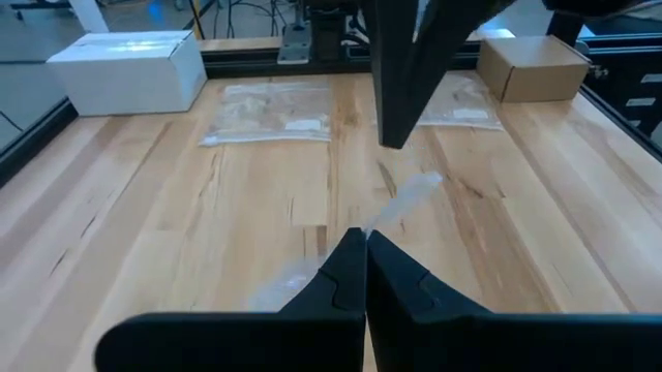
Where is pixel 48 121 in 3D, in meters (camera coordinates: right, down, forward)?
(-0.371, -0.088, 0.431)

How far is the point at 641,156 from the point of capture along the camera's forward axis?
36.8 centimetres

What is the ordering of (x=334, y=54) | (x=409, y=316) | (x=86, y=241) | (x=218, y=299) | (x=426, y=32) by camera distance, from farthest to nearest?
(x=334, y=54) > (x=86, y=241) > (x=218, y=299) > (x=426, y=32) > (x=409, y=316)

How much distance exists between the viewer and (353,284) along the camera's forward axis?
0.07 meters

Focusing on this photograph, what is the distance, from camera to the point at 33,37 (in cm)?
285.5

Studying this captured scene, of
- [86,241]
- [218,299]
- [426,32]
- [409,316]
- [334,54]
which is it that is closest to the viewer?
[409,316]

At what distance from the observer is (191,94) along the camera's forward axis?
18.86 inches

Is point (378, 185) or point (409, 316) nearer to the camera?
point (409, 316)

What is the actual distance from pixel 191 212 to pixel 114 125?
22.8 cm

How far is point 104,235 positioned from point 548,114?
531mm

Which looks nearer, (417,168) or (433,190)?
(433,190)

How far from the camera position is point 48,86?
2174 millimetres

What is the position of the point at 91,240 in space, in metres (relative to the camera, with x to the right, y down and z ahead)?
(-0.224, 0.047, 0.307)

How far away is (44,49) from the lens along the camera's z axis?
264.6 centimetres

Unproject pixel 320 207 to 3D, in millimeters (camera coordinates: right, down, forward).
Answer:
(-13, 18, 328)

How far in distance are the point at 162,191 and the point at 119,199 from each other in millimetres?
44

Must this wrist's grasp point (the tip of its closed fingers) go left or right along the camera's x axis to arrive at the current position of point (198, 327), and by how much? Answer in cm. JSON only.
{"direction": "left", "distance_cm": 2.4}

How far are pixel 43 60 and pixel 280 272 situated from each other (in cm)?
323.3

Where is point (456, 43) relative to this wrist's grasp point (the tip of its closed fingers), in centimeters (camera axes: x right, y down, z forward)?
(3.5, -7.2, 1.3)

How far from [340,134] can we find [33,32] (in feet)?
12.80

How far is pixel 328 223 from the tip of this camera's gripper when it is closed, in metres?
0.20

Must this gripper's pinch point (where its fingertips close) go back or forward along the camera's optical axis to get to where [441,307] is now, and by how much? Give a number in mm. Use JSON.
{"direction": "back", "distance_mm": 50}

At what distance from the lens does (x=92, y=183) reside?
366 mm

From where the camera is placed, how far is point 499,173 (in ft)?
1.17

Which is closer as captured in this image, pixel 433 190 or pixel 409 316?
pixel 409 316

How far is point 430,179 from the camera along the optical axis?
1.159ft

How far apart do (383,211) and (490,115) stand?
0.750 feet
